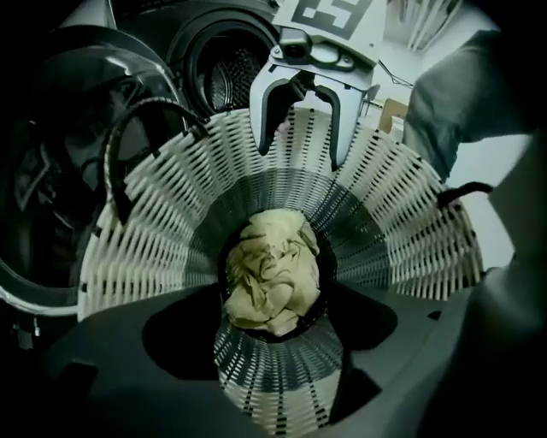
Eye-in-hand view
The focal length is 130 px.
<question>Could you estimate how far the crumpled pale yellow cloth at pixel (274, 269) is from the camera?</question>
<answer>approximately 31.4 centimeters</answer>
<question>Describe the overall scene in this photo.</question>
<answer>The camera looks down into a woven basket with a crumpled pale yellow cloth at the bottom. A white gripper with dark parts reaches over the basket's far rim. Behind it on the left are a dark round opening and a large round, door-like shape, suggesting a laundry area.</answer>
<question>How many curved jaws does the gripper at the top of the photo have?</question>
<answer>Two jaws</answer>
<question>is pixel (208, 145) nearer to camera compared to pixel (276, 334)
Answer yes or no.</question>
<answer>yes</answer>
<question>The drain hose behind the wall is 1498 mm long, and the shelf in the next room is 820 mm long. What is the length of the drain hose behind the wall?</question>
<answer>The drain hose behind the wall is 1498 mm long.</answer>
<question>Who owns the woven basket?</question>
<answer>The photo can't tell me who owns the basket.</answer>
